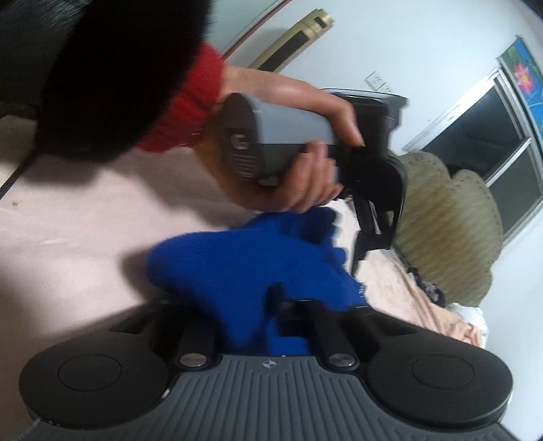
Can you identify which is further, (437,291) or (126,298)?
(437,291)

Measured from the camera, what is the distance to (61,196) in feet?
0.315

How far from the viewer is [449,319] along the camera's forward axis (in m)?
0.670

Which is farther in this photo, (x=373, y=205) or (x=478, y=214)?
(x=478, y=214)

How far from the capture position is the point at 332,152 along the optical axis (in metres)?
0.184

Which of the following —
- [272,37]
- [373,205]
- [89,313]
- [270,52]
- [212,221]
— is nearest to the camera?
[89,313]

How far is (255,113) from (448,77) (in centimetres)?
167.6

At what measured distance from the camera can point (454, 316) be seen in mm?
680

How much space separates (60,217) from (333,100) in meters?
0.190

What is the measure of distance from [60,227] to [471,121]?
1865mm

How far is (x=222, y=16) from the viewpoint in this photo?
0.888 meters

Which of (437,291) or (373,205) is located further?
(437,291)

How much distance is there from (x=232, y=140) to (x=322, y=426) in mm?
141

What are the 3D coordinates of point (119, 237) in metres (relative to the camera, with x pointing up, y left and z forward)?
(-0.005, 0.077, 0.114)

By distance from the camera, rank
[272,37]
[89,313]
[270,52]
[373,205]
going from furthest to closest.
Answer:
[272,37]
[270,52]
[373,205]
[89,313]

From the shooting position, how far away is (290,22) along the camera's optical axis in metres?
1.112

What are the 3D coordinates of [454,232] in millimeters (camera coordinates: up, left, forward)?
(-33, -1223, 1329)

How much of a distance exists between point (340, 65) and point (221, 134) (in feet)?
4.641

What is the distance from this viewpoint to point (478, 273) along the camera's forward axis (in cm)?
138.9

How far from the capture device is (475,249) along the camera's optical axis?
1329 millimetres

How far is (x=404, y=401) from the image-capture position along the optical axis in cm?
3.9

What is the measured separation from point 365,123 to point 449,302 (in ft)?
6.556

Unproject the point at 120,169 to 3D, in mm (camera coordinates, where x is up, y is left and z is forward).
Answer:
(38, 96, 141)
